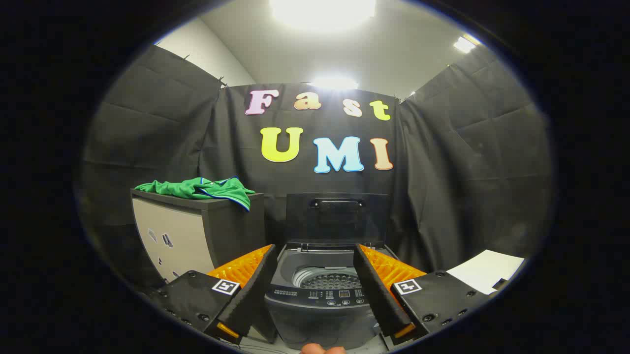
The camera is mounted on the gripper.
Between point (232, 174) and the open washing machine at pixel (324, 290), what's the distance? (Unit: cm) 100.3cm.
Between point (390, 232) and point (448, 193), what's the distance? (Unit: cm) 56.9cm.
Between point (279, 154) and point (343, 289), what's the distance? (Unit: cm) 102.7cm.
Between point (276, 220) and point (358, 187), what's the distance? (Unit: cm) 61.7cm.
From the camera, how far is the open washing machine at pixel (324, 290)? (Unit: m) 0.295m.
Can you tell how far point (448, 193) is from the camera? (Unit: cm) 76.3cm.
